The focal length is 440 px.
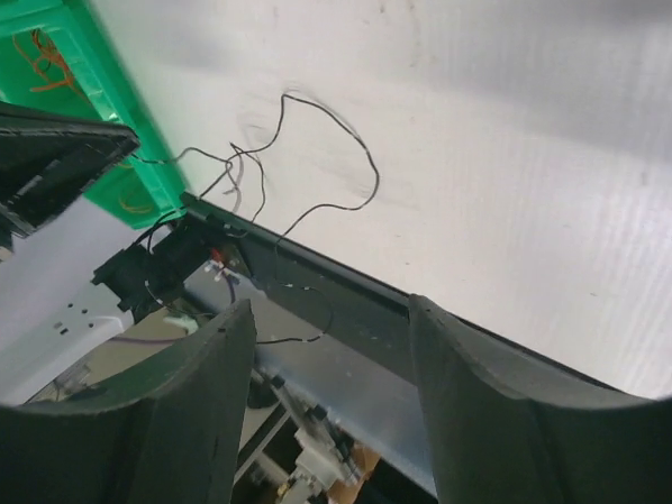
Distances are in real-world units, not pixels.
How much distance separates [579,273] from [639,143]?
87mm

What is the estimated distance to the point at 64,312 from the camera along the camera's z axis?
0.499 metres

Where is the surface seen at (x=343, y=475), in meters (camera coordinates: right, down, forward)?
(0.019, 0.568, 1.107)

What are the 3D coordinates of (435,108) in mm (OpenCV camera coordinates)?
(52, -76, 230)

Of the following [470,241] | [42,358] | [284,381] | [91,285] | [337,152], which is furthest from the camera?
[284,381]

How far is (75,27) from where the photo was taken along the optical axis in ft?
1.237

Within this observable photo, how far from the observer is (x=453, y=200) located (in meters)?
0.267

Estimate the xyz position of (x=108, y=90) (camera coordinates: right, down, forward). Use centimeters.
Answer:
(-21.9, -15.5, 41.7)

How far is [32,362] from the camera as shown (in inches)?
18.16

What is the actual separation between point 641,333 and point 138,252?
1.736ft

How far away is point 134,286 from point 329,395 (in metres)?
0.404

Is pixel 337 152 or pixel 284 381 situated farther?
pixel 284 381

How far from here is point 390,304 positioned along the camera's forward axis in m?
0.411

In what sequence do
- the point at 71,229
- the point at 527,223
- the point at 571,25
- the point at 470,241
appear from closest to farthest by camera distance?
the point at 571,25, the point at 527,223, the point at 470,241, the point at 71,229

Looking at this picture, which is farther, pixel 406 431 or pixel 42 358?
pixel 406 431

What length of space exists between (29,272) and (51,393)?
0.247 m

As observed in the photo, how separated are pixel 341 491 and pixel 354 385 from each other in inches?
26.96

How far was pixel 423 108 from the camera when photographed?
0.772ft

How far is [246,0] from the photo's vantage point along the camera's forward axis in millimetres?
263

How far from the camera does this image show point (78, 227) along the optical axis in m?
0.795

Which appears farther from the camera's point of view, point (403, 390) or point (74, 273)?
point (74, 273)

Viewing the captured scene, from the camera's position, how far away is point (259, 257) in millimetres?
540

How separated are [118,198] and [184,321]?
0.535 metres
